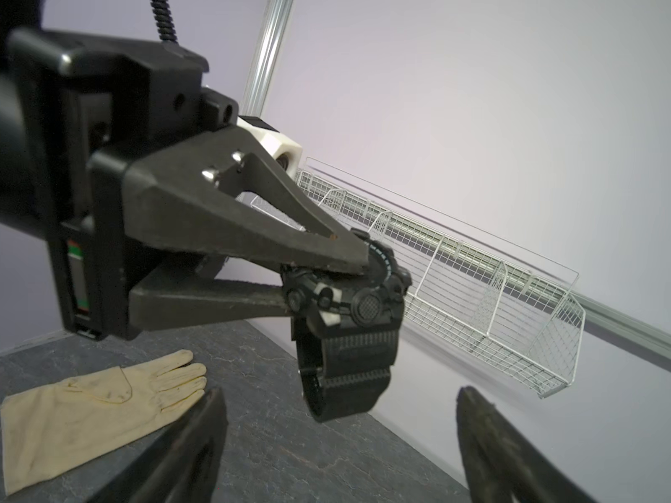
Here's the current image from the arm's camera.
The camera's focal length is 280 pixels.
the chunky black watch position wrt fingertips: right 0.3 cm, up 2.4 cm and forward 1.7 cm
